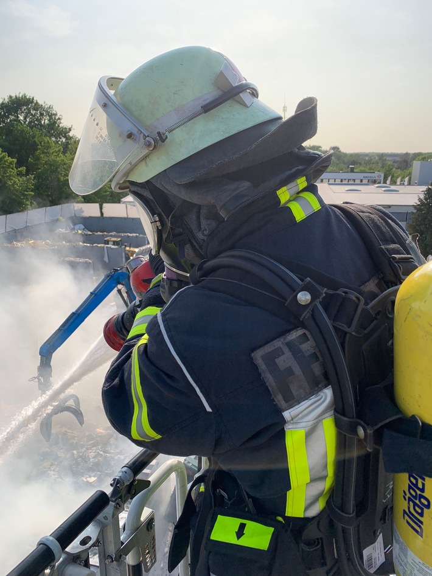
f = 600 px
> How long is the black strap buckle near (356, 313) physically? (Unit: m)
0.064 metres
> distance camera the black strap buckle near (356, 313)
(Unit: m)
0.909 metres
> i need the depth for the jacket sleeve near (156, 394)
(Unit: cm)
93.5 centimetres
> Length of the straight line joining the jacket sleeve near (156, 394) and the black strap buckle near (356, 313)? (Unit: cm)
33.1 centimetres
